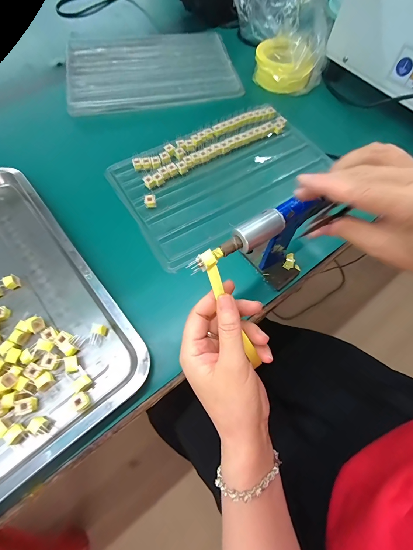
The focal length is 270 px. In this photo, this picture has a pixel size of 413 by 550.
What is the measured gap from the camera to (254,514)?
0.234 metres

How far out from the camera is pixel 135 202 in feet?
1.288

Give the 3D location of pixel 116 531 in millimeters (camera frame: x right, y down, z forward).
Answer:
(-277, 791, 821)

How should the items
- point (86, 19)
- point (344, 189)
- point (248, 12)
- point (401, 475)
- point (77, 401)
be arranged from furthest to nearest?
point (86, 19) > point (248, 12) > point (77, 401) > point (401, 475) > point (344, 189)

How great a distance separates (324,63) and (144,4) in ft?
1.621

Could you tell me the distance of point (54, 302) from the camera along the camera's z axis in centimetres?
32.7

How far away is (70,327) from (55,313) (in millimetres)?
27

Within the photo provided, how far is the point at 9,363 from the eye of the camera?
0.281 metres

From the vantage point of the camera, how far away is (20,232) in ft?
1.203

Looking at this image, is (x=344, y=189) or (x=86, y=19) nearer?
(x=344, y=189)

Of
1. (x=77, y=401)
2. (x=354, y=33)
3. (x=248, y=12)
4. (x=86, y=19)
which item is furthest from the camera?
(x=86, y=19)

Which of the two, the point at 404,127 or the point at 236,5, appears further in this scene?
the point at 236,5

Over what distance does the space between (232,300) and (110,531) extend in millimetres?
1006

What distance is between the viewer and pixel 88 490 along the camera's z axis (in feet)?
2.542

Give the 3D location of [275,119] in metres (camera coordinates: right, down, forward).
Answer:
(0.122, -0.275, 0.471)

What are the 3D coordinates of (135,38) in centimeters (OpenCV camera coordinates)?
(-15.0, -50.3, 56.8)

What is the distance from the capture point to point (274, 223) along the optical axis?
0.798 ft

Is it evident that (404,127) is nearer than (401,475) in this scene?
No

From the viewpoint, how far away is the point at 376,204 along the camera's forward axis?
0.188 metres

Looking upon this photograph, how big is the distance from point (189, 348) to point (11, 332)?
0.215 m

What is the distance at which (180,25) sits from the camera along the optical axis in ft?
2.124

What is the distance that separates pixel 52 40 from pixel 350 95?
2.056 ft

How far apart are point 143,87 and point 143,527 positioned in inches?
48.55
